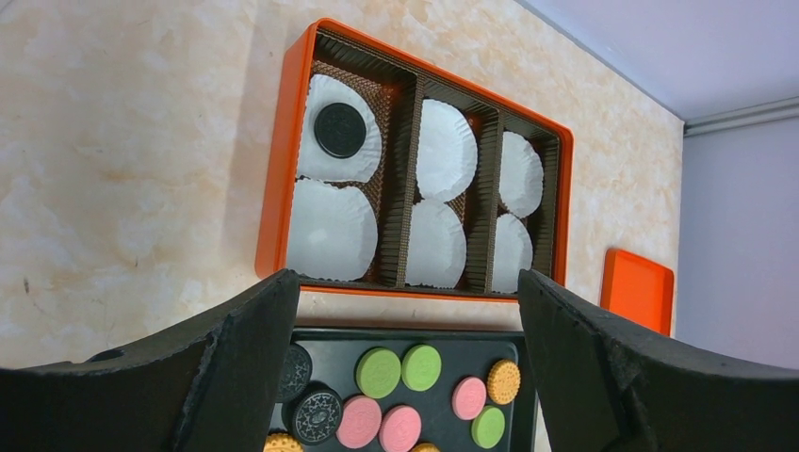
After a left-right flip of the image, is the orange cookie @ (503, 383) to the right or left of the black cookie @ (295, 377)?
left
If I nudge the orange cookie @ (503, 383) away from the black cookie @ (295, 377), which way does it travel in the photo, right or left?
right
